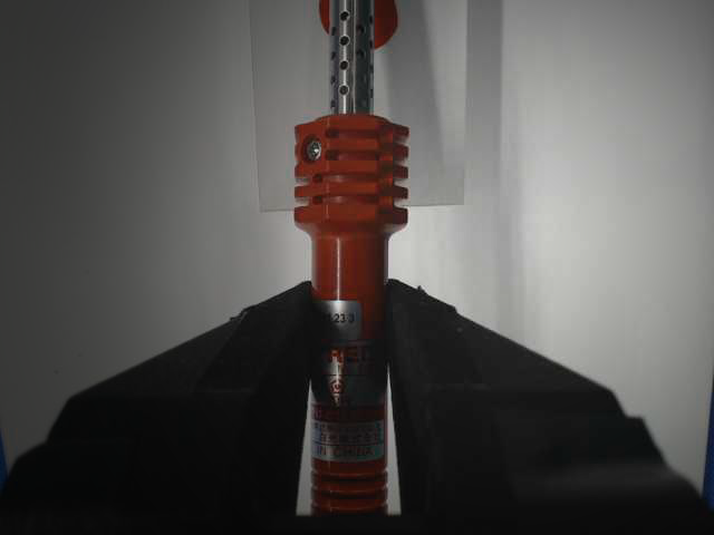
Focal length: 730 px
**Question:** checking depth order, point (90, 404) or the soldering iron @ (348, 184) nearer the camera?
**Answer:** point (90, 404)

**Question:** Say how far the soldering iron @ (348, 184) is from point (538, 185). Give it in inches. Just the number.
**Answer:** 3.4

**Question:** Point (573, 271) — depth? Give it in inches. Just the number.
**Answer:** 8.6

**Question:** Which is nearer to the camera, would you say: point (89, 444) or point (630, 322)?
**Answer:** point (89, 444)

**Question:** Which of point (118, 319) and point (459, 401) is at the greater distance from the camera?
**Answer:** point (118, 319)

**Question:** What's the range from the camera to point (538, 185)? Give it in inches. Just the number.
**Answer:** 8.3

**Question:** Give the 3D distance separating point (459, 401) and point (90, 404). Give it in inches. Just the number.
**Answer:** 1.6

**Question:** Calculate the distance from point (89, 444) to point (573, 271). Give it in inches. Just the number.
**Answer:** 6.9

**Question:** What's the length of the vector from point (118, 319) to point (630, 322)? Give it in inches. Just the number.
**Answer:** 6.1

